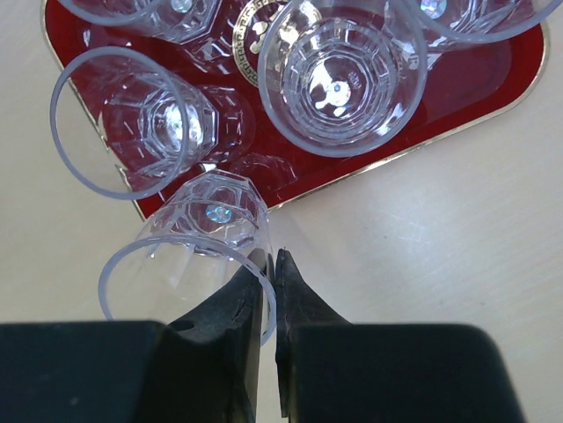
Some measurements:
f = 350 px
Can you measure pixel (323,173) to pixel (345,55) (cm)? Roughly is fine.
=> about 6 cm
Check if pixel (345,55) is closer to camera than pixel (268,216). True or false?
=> true
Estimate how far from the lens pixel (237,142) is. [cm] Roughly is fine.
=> about 21 cm
